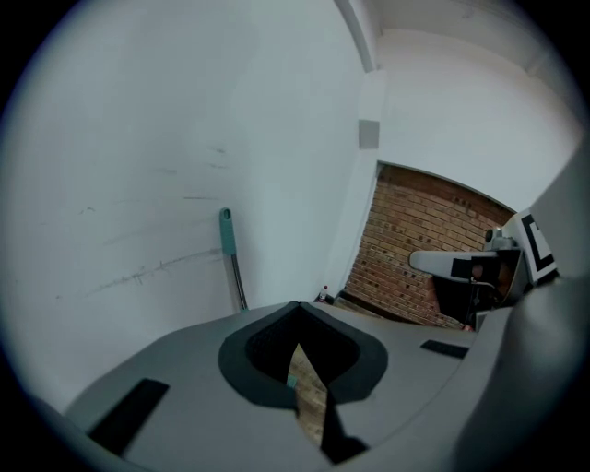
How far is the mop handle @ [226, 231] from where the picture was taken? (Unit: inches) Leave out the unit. 10.3
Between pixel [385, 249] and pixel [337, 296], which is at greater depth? pixel [337, 296]
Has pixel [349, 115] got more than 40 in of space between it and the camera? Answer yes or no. No.
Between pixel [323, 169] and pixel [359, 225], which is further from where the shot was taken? pixel [359, 225]
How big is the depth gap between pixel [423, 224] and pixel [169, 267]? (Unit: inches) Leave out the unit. 28.2
